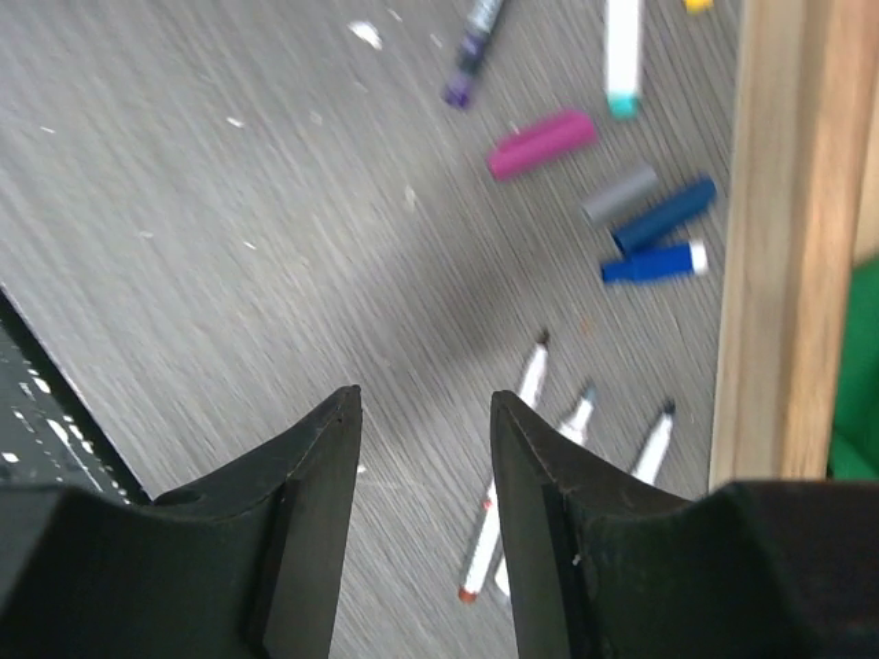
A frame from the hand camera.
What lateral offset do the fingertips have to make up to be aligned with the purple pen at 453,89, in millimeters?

Right: 11 mm.

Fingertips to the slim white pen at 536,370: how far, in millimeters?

About 96 mm.

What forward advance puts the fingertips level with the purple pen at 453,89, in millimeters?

About 126 mm.

